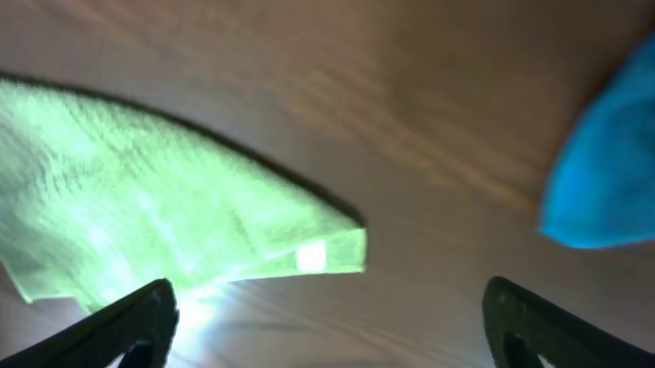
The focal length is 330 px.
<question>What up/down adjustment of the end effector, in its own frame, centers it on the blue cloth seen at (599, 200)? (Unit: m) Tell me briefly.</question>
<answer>Move 0.067 metres down.</answer>
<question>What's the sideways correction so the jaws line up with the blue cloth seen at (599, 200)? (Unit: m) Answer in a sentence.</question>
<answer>In the left-right direction, the blue cloth is displaced from the claw by 0.246 metres to the right.</answer>
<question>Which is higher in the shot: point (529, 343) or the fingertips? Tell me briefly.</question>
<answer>In the shot, the fingertips appear higher than point (529, 343).</answer>
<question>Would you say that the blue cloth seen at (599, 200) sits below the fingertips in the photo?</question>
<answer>No.</answer>
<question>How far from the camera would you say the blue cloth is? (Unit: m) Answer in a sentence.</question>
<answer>The photo places the blue cloth at a depth of 0.295 metres.</answer>
